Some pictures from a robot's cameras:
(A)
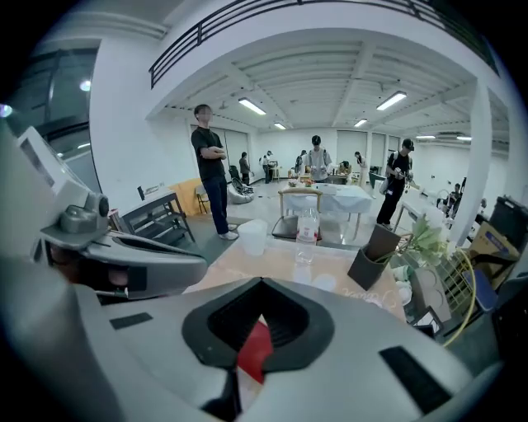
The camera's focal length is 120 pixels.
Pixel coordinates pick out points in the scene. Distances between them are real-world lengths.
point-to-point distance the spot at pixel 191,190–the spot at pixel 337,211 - 3.12 m.
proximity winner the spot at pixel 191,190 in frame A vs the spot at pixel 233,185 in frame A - The spot at pixel 191,190 in frame A.
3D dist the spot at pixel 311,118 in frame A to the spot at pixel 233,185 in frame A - 3.94 m.
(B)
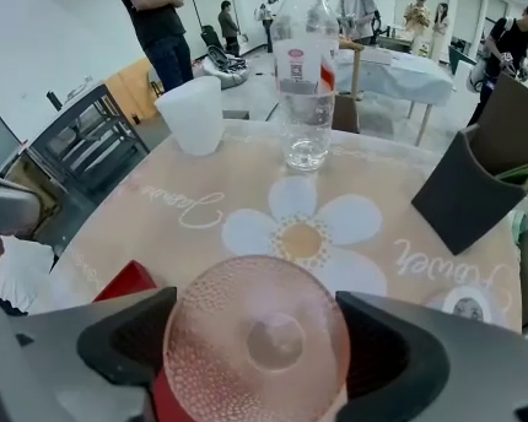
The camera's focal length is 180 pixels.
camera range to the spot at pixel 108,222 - 0.24 m.
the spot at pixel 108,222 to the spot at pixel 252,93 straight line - 2.90 m.
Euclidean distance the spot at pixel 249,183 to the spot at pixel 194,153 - 0.13 m.
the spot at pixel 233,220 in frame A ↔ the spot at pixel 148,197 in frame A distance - 1.50 m.
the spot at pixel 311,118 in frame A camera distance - 3.91 m.
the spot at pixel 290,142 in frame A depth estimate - 4.95 m.
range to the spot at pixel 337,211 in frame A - 1.66 m.
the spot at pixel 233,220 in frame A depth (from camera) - 2.41 m.
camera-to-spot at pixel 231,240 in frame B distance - 0.20 m.
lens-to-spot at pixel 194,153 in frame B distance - 0.30 m.
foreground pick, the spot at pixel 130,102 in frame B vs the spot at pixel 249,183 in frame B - The spot at pixel 249,183 in frame B.
